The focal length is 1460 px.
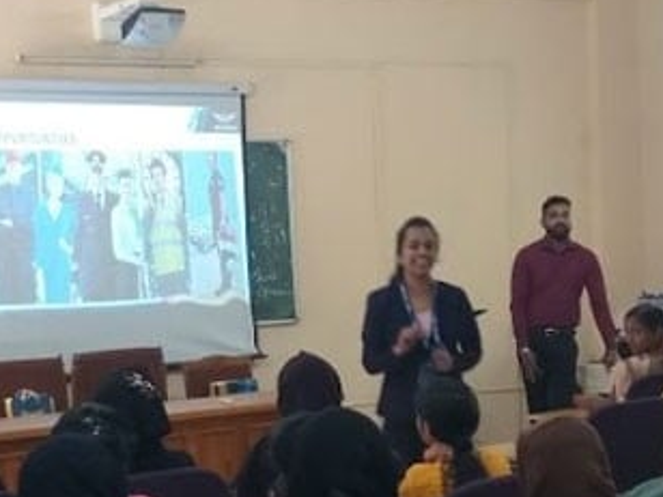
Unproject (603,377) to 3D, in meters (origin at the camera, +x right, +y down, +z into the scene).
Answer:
(1.77, 0.84, 9.43)

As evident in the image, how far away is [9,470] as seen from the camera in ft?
20.5

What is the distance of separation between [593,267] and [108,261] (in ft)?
9.15

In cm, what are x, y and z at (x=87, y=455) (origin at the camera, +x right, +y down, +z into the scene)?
(-45, 38, 265)

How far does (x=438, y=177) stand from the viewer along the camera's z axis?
9.42m

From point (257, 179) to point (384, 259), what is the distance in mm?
1015

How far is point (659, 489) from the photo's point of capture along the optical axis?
6.33 ft

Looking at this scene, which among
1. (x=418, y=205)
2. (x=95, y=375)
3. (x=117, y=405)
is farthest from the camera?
(x=418, y=205)

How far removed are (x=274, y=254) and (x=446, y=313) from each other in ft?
10.4

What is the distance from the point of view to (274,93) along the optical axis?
8.85 m

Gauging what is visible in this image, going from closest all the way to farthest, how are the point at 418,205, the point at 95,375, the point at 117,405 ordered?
the point at 117,405 < the point at 95,375 < the point at 418,205

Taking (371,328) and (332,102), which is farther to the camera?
(332,102)

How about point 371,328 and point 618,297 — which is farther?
point 618,297

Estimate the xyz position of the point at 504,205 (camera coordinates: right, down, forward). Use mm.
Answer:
(1144, -282, 9652)

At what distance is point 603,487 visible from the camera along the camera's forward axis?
362cm

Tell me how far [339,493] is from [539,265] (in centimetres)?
585

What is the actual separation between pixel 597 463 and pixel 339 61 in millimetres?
5747

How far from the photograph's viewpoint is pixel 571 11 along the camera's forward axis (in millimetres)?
9978

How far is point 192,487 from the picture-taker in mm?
4286

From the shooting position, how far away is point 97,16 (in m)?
8.24

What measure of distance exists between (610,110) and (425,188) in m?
1.52

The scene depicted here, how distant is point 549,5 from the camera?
988 centimetres

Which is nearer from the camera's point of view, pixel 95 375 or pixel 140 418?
pixel 140 418
